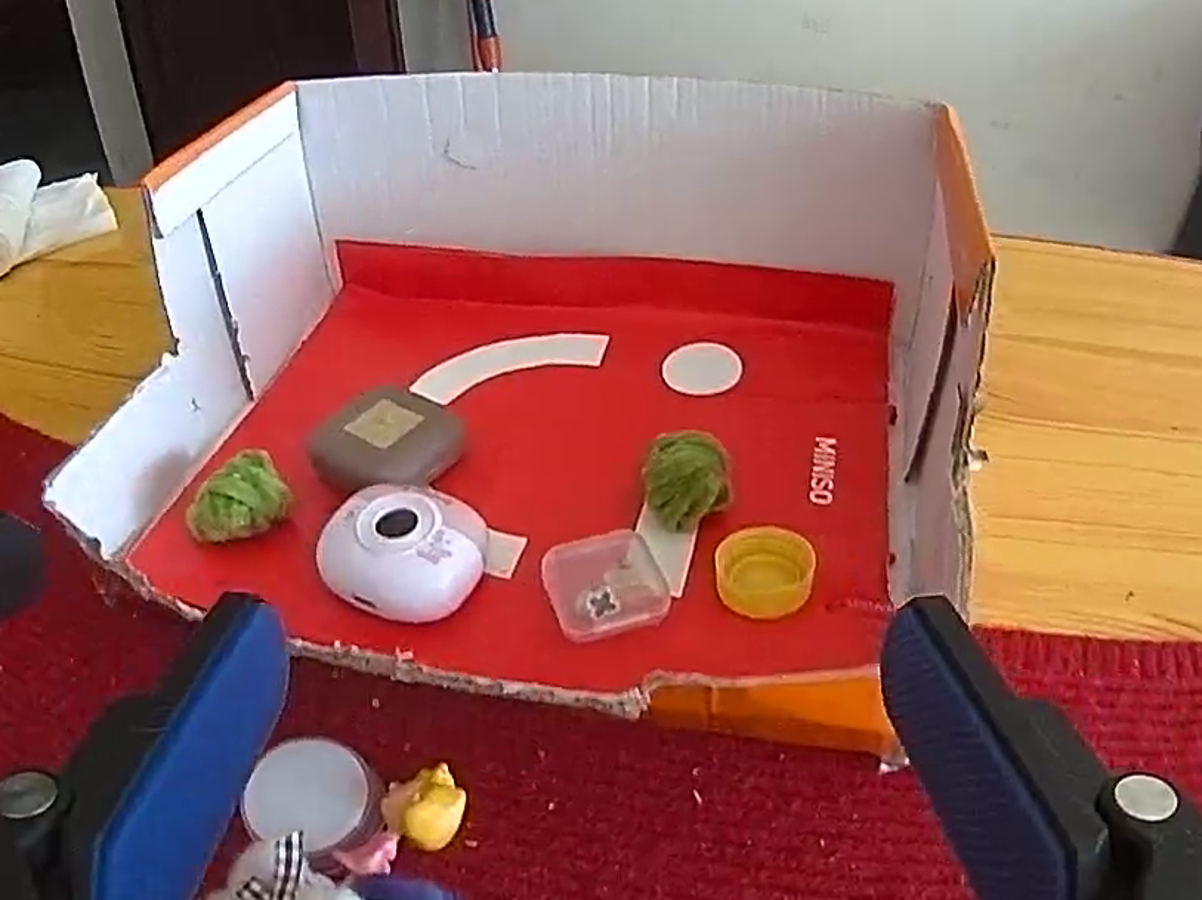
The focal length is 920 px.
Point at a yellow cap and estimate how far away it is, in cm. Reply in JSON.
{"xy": [762, 566], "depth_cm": 27.3}
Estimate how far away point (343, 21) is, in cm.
102.8
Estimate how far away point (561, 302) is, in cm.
41.1
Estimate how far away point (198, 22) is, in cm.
129.8
